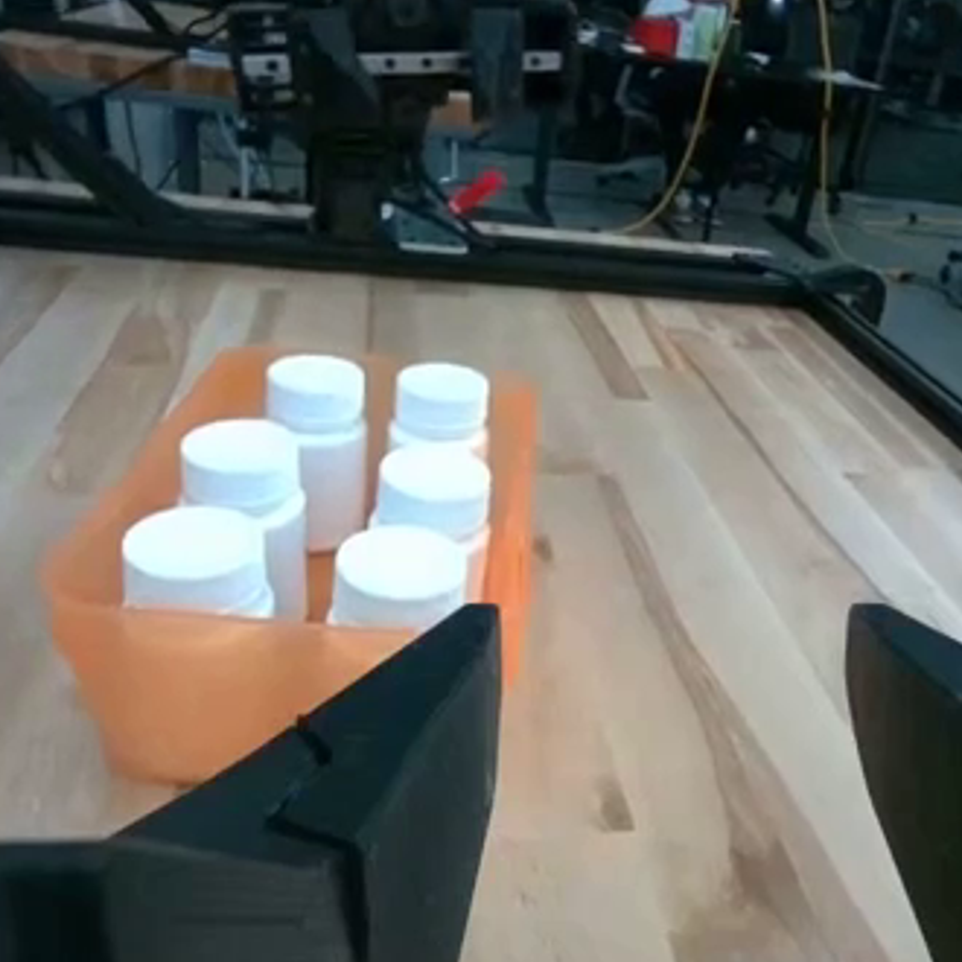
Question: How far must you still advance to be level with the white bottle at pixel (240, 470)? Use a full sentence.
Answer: The remaining forward travel before the fingers are even with the white bottle at pixel (240, 470) is 172 mm.

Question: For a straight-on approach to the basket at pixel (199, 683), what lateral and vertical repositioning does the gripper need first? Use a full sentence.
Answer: Lining the jaws up with the basket at pixel (199, 683) requires a translation of 113 mm to the left and 71 mm down.

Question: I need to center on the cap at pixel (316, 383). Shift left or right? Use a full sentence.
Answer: To bring the tool in line with the cap at pixel (316, 383), nudge it left.

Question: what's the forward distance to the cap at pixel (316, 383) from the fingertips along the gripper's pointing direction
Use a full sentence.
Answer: Moving straight along its axis, the tool tip reaches the level of the cap at pixel (316, 383) after 236 mm.

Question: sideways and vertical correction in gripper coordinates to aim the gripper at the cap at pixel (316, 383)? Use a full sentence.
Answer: To center the cap at pixel (316, 383) on the tool axis, the gripper moves 115 mm to the left and 24 mm down.

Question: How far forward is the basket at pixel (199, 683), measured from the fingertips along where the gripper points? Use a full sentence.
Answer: Looking down the gripper's axis, the fingertips are behind the basket at pixel (199, 683) by 110 mm.

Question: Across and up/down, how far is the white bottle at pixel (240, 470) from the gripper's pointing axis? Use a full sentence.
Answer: Aligning the claw with the white bottle at pixel (240, 470) in the tool frame takes 120 mm to the left and 35 mm down.

